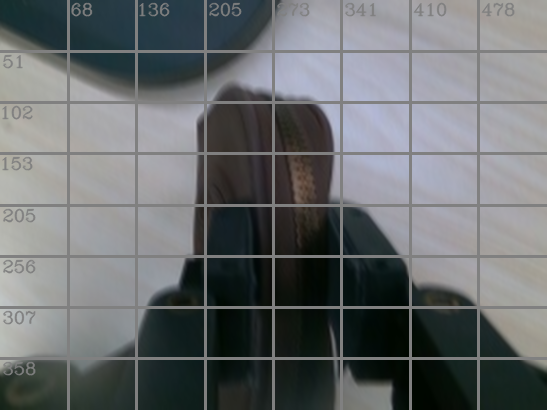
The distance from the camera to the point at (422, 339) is 6.6 cm.
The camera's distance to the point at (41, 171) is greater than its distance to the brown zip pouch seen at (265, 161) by 12.3 cm.
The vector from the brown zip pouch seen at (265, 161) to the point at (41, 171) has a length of 18.1 cm.
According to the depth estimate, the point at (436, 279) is 23.8 cm from the camera.
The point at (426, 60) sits 22.9 cm from the camera.
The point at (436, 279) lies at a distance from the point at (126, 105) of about 19.9 cm.
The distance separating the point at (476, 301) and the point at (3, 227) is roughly 27.6 cm.
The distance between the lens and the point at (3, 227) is 24.0 cm.
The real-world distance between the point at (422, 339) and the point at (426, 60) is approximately 19.9 cm.
